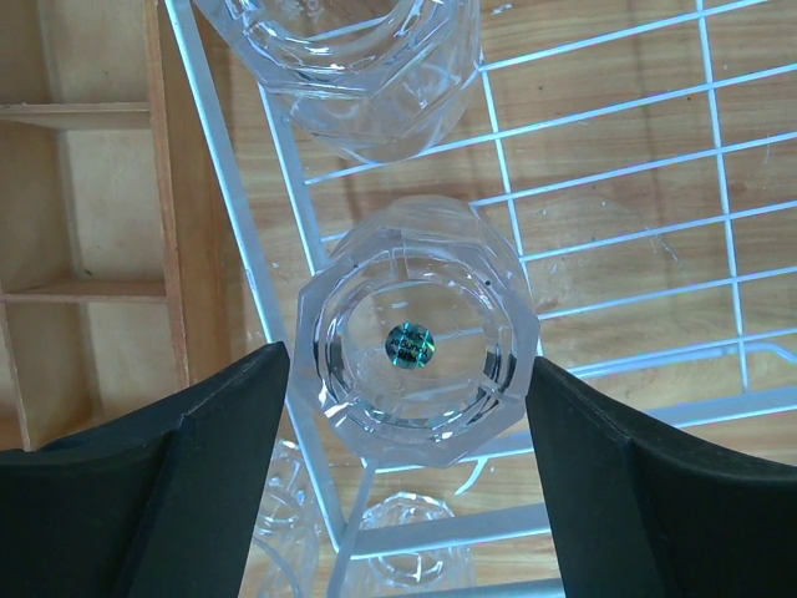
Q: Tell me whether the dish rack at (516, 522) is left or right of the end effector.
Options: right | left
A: right
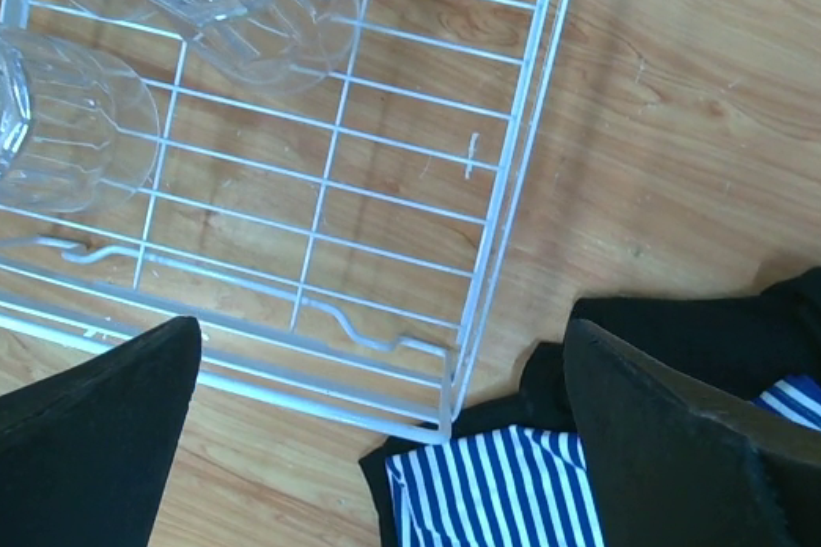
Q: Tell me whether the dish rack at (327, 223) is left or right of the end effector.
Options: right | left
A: left
